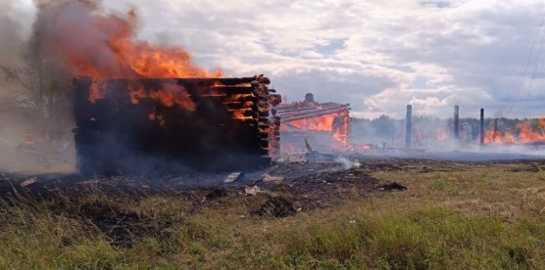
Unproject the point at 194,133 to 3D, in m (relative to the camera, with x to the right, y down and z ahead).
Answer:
(-2.88, -0.06, 16.06)

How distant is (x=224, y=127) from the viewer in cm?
1591

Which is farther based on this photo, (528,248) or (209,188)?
(209,188)

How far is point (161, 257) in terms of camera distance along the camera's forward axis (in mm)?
6080

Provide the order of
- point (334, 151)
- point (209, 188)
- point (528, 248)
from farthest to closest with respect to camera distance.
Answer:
1. point (334, 151)
2. point (209, 188)
3. point (528, 248)

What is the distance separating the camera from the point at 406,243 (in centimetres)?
526

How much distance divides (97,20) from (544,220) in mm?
16355

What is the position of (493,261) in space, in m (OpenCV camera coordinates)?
(2.50, 1.44, 4.73)

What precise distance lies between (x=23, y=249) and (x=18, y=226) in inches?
62.7

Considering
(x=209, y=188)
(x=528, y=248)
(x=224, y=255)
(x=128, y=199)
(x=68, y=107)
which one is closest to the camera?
(x=528, y=248)

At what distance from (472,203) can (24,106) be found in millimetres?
31786

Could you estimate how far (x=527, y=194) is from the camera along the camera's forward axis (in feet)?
27.3

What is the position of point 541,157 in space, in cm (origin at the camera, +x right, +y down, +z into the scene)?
(1716, 141, 2639)

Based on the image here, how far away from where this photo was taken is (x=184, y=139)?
16.1 meters

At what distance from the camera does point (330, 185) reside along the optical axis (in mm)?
12852

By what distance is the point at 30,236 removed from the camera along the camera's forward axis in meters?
6.41

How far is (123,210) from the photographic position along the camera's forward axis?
873 cm

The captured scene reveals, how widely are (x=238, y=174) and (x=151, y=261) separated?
27.6 feet

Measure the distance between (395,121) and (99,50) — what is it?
45.1 m

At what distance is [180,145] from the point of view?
52.9 ft

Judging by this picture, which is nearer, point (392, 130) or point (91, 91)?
point (91, 91)

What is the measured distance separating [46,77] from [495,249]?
98.4 ft

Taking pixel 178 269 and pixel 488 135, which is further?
pixel 488 135
